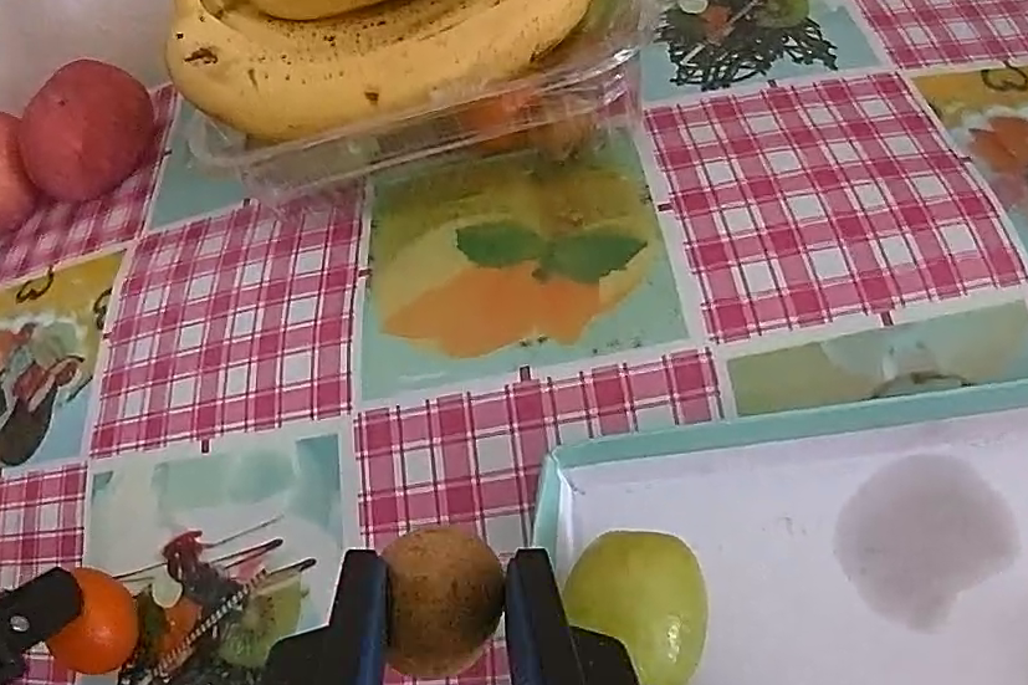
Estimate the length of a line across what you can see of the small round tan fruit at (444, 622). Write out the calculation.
Physical size: about 2.5 cm
Edges: (440, 527), (447, 675)
Apparent size = sqrt((447 - 440)^2 + (675 - 527)^2) = 148 px
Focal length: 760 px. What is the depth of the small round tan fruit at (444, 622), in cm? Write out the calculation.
Depth = focal length * physical size / apparent size = 760 * 2.5 / 148 = 12.8 cm
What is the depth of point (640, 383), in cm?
23.5
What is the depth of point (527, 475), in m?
0.24
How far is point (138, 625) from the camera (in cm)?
25.7
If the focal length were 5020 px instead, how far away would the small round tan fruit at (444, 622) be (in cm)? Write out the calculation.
Depth = focal length * physical size / apparent size = 5020 * 2.5 / 148 = 84.8 cm
